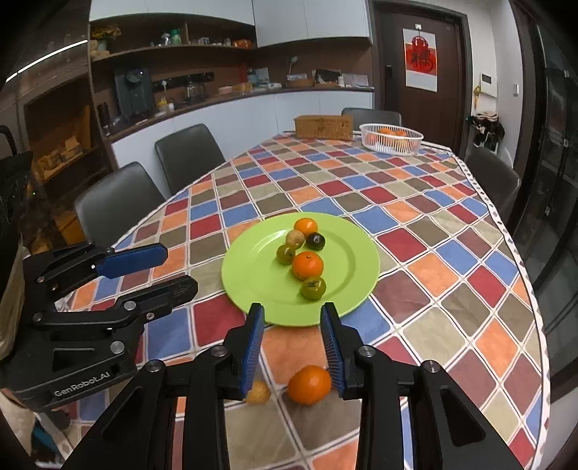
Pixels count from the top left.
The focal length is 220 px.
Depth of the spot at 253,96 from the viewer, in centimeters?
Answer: 145 cm
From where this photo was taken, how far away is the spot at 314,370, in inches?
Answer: 7 in
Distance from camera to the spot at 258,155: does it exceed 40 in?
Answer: nope
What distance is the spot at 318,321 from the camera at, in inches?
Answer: 9 in
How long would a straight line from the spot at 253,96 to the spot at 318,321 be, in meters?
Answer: 1.81 m
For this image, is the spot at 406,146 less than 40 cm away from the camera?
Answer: nope
